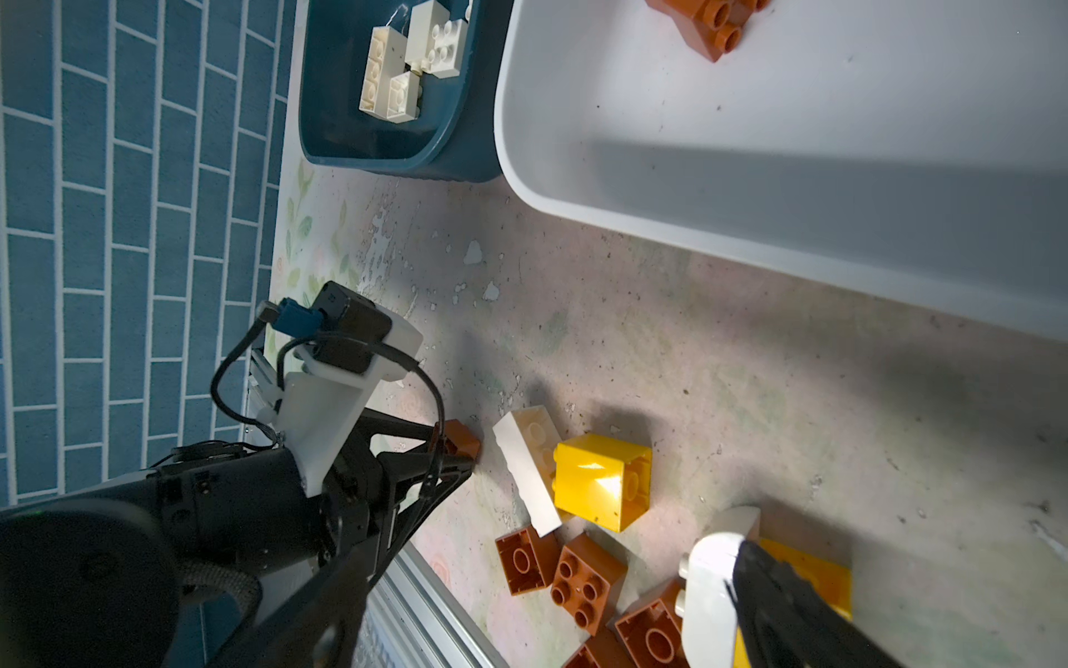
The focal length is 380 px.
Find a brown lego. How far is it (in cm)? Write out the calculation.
Location: (587, 583)
Edges: (565, 609), (609, 554)
Size in pixels = sqrt((609 - 565)^2 + (609 - 554)^2) = 70 px
True size ≈ 3.7 cm
Depth = focal length * true size / size in pixels = 380 * 3.7 / 70 = 20.1 cm
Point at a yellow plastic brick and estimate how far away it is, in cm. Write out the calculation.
Location: (602, 467)
Edges: (556, 471), (649, 493)
Size in pixels = sqrt((649 - 556)^2 + (493 - 471)^2) = 96 px
True size ≈ 4.8 cm
Depth = focal length * true size / size in pixels = 380 * 4.8 / 96 = 19.0 cm
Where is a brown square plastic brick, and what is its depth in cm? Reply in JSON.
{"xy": [651, 624], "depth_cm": 18.2}
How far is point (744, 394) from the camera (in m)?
0.169
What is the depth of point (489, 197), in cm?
27.6
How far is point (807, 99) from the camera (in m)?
0.153
